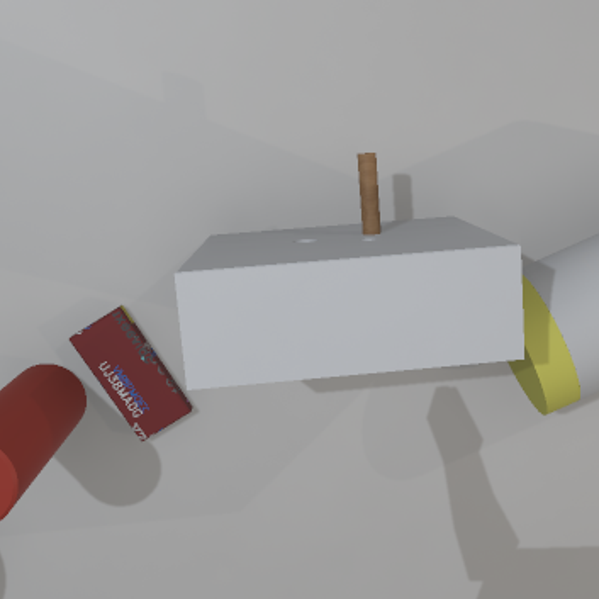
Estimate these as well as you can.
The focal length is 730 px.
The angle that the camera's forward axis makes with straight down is 12°.
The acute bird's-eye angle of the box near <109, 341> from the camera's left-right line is 58°.
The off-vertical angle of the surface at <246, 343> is 90°.
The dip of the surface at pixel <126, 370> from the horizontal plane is 0°.
